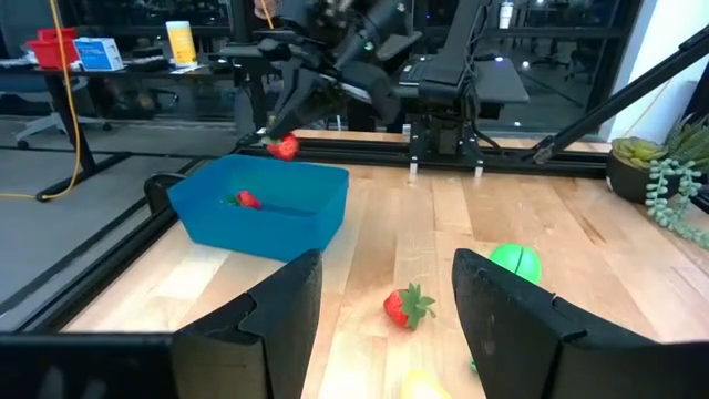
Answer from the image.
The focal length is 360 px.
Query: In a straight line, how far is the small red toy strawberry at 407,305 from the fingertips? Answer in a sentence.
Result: It's 212 mm.
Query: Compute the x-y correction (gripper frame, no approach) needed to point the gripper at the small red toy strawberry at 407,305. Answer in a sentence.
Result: Shift 32 mm to the right and 132 mm down.
